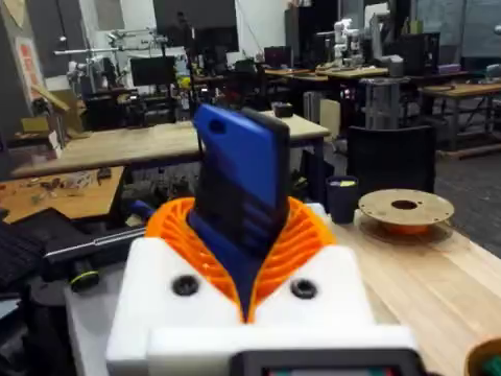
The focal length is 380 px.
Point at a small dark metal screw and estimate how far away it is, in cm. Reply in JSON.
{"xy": [186, 283], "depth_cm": 14.7}
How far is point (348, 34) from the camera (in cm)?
487.6
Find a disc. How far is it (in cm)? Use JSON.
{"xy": [397, 207], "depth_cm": 99.1}
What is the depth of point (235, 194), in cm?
17.1
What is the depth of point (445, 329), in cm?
61.3
